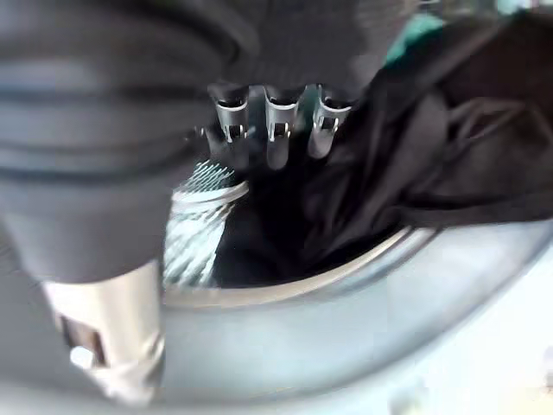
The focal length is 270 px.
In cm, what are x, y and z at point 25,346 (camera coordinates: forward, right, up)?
(10.2, -9.0, -4.7)

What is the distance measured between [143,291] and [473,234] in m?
0.177

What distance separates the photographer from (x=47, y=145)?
0.044 m

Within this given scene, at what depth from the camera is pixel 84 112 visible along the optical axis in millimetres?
42

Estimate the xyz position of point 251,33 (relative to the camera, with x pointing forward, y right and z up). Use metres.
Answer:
(0.058, -0.003, 0.040)

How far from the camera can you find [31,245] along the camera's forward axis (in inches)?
2.08

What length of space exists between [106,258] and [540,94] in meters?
0.235

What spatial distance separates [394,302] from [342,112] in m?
0.104

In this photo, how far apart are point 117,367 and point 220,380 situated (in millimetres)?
61

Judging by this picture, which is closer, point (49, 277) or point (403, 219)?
point (49, 277)

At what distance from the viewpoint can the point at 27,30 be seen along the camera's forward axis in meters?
0.035

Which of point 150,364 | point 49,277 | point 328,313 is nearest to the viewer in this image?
point 49,277

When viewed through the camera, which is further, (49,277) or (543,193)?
(543,193)

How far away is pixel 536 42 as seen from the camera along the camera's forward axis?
0.499 ft

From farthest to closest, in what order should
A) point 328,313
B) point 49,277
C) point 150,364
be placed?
1. point 328,313
2. point 150,364
3. point 49,277

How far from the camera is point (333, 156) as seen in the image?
6.18 inches

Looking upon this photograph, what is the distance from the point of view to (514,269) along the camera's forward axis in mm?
162

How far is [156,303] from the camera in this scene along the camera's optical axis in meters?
0.074

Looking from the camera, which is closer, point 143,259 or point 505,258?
point 143,259

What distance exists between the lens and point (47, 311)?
0.109 m

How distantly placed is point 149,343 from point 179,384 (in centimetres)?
5.2

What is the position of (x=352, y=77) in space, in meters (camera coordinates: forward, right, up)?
(0.090, 0.030, 0.048)

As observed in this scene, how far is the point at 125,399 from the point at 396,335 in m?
0.130
